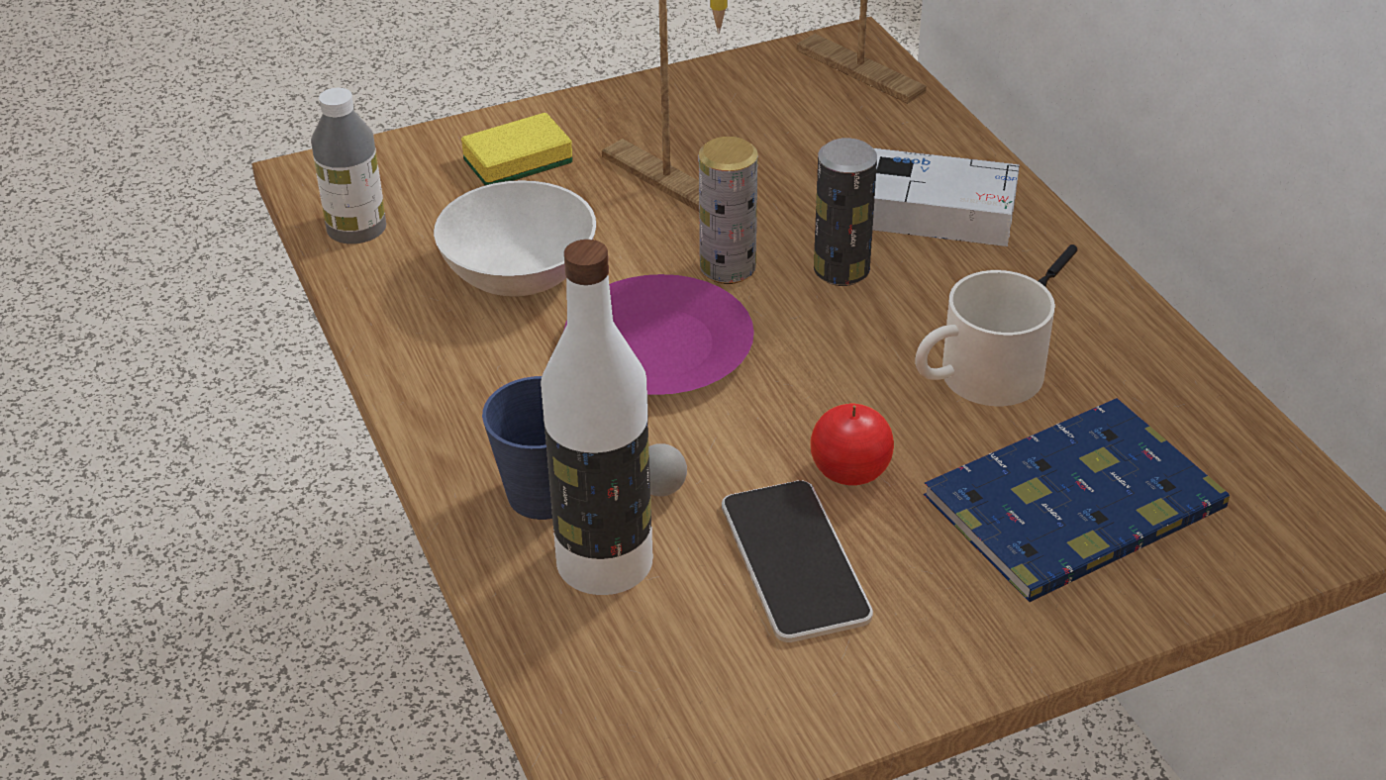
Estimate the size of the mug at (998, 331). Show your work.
Real span ≈ 12.0 cm
Opposite edges: (964, 397), (1027, 276)
Span in the image = sqrt((1027 - 964)^2 + (397 - 276)^2) = 136 px
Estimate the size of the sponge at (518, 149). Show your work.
Real span ≈ 10.3 cm
Opposite edges: (468, 164), (566, 135)
Span in the image = sqrt((566 - 468)^2 + (164 - 135)^2) = 102 px
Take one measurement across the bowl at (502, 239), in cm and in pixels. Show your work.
Real span ≈ 14.6 cm
Opposite edges: (435, 239), (592, 239)
Span in the image = 592 - 435 = 157 px
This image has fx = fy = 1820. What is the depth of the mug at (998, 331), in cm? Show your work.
Distance from the camera = focal length * real span / span in the image = 1820 * 12.0 / 136 = 160.6 cm
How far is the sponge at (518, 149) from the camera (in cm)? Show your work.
Distance from the camera = focal length * real span / span in the image = 1820 * 10.3 / 102 = 183.8 cm
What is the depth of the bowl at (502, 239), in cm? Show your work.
Distance from the camera = focal length * real span / span in the image = 1820 * 14.6 / 157 = 169.2 cm
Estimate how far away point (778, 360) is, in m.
1.620
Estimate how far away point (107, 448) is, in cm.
248.9
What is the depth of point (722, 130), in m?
1.904
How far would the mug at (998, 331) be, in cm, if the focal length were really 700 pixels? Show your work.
Distance from the camera = focal length * real span / span in the image = 700 * 12.0 / 136 = 61.8 cm
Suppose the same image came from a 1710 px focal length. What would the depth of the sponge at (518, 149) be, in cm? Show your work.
Distance from the camera = focal length * real span / span in the image = 1710 * 10.3 / 102 = 172.7 cm
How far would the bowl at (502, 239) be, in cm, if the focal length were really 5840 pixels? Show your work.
Distance from the camera = focal length * real span / span in the image = 5840 * 14.6 / 157 = 543.1 cm
